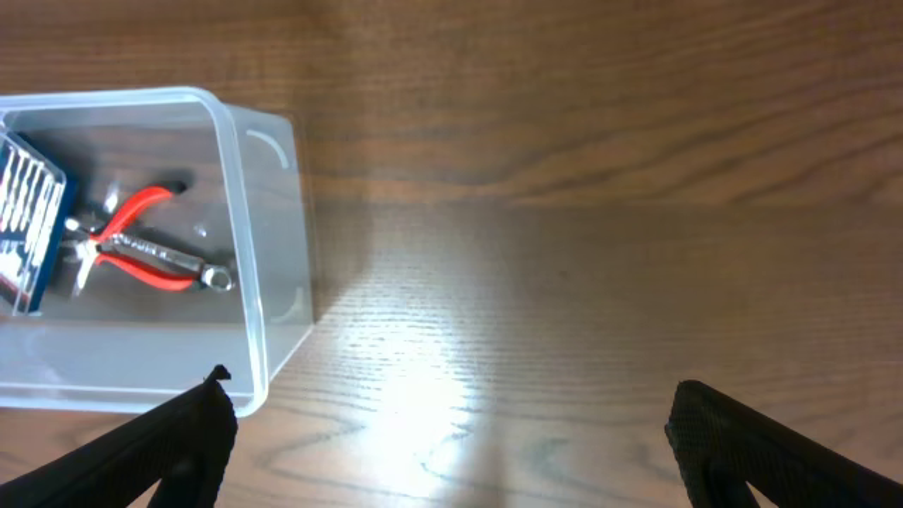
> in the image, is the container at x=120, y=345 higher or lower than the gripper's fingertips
higher
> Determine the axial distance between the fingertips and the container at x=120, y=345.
approximately 22.6 cm
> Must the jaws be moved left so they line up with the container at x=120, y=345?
yes
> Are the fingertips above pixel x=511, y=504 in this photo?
yes
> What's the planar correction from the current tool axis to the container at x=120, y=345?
left 26.4 cm, down 14.8 cm
